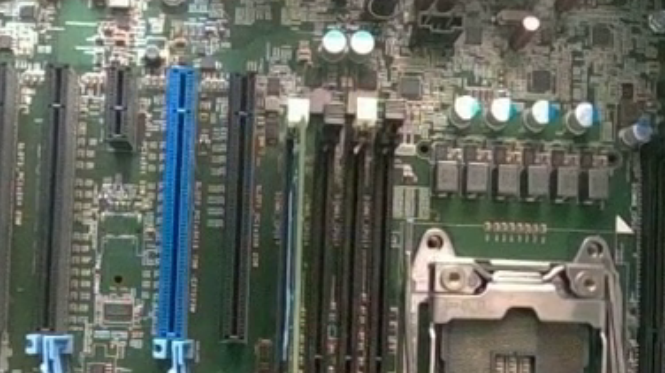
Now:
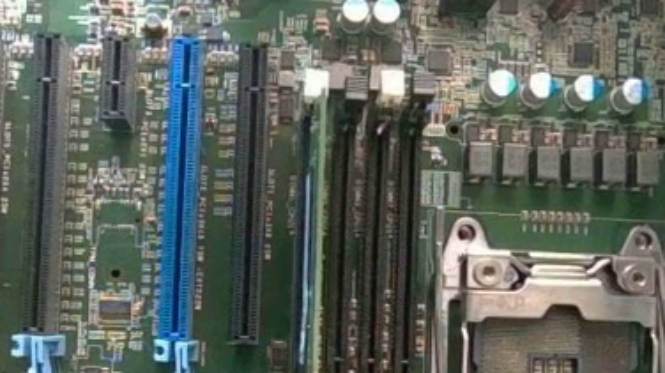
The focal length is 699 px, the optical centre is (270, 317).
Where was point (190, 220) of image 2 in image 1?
[185, 231]
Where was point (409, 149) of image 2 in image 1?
[382, 167]
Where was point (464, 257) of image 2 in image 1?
[432, 264]
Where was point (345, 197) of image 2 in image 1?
[325, 210]
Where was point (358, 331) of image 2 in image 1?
[336, 331]
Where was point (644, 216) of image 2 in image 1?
[596, 227]
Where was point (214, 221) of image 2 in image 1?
[207, 232]
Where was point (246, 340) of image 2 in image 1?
[236, 339]
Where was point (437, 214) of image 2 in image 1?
[407, 226]
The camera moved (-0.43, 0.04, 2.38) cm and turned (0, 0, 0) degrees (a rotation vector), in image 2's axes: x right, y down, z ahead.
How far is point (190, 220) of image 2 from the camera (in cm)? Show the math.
In image 1: (185, 231)
Lens distortion: small
With the camera's turn undone = (185, 231) rotated by (0, 0, 0) degrees = (185, 231)
Shift in y = 231 - 220 = 11 px
Pixels from centre = 231 - 317 = -86 px
Depth = (focal length · move down - pixels from centre · move ahead) / shift = (699 · 0.04 - (-86) · 2.38) / 11 = (27.96 - (-204.68)) / 11 = 232.64 / 11 = 21.1 cm
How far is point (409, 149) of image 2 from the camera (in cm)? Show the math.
In image 1: (382, 167)
Lens distortion: small
With the camera's turn undone = (382, 167) rotated by (0, 0, 0) degrees = (382, 167)
Shift in x = 382 - 409 = -27 px
Pixels from centre = 382 - 270 = 112 px
Depth = (focal length · move right - pixels from centre · move ahead) / shift = (699 · (-0.43) - 112 · 2.38) / (-27) = (-300.57 - 266.56) / (-27) = -567.13 / (-27) = 21.0 cm
